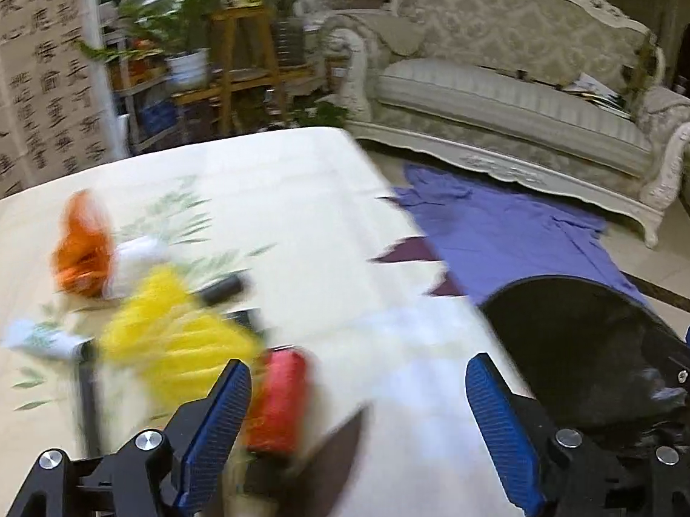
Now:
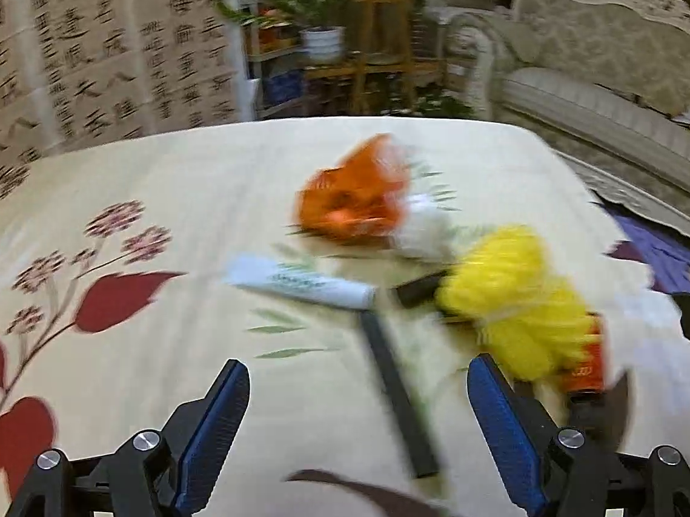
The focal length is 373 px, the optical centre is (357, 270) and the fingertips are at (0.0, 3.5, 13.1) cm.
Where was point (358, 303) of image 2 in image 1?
[69, 357]
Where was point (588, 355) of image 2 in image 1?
[266, 402]
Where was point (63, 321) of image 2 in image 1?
out of view
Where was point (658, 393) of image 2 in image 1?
[410, 435]
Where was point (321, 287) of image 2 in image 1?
[52, 344]
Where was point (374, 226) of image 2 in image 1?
[92, 279]
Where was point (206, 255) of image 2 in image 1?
[1, 321]
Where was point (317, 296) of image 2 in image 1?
[49, 352]
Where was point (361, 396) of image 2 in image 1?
[70, 444]
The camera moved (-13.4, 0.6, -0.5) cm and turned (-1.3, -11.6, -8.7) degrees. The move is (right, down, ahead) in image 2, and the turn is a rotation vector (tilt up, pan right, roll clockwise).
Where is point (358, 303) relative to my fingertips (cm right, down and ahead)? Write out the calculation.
Match in image 1: (69, 357)
Lens distortion: too large to triangulate
Estimated depth: about 20.0 cm
Right of the camera = (x - centre x) * depth / focal length = (358 - 357) * 20.0 / 373 = 0.1 cm
Down from the camera = (y - centre y) * depth / focal length = (303 - 270) * 20.0 / 373 = 1.8 cm
Offset = (right, down, depth) - fingertips = (0.1, 1.8, 20.0) - (0.0, 3.5, 13.1) = (0.1, -1.7, 6.9) cm
If I closed now, would that point be between the fingertips? no
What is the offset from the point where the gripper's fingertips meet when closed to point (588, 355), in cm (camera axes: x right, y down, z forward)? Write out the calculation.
Match in image 1: (266, 402)
Lens distortion: too large to triangulate
Estimated depth: about 15.8 cm
Right of the camera: about 11.6 cm
Down from the camera: about 4.3 cm
Offset = (right, down, depth) - fingertips = (11.6, 4.3, 15.8) - (0.0, 3.5, 13.1) = (11.6, 0.8, 2.7) cm
If I closed now, would that point be between the fingertips? no
